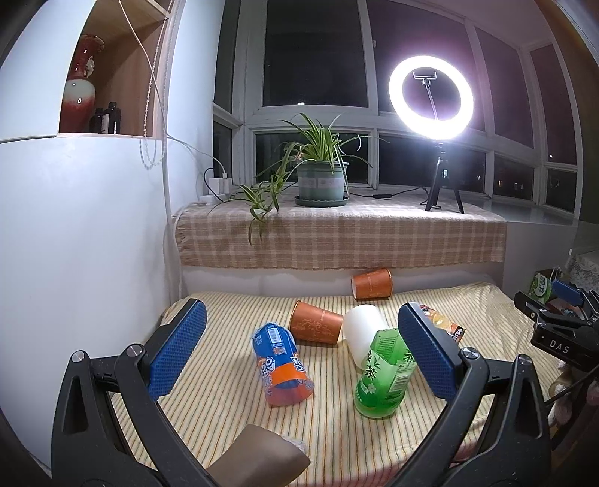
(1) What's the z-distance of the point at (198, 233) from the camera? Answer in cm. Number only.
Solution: 51.6
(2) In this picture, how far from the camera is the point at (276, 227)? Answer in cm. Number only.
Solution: 50.8
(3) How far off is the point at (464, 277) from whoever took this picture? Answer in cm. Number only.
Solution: 52.9
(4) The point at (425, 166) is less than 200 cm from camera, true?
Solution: Yes
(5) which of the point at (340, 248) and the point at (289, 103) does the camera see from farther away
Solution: point at (289, 103)
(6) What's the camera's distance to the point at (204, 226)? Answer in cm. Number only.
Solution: 51.0
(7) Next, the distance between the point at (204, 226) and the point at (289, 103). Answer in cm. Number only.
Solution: 91.8
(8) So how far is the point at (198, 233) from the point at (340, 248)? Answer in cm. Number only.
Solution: 33.5
